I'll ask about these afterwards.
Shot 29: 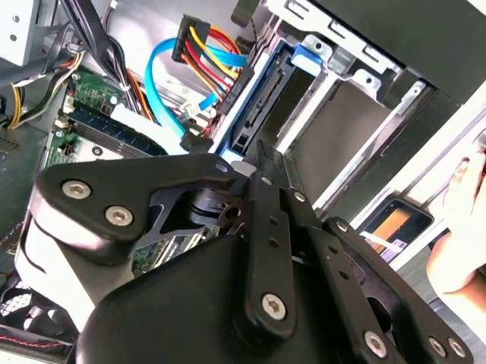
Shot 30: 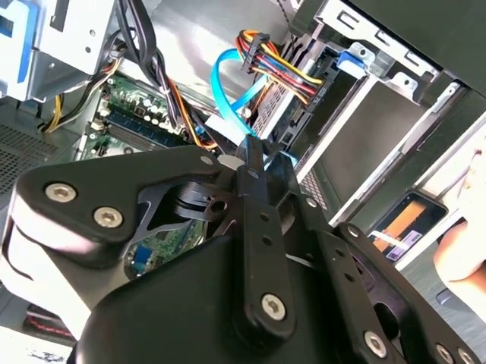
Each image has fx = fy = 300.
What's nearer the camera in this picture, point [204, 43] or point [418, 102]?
Point [418, 102]

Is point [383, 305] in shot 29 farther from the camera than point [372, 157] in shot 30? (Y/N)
N

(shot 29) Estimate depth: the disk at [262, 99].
7.2 inches

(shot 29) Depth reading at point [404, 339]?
3.3 inches

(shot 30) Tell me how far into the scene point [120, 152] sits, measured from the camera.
14.4 inches

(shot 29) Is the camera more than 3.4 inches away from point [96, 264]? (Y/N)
N

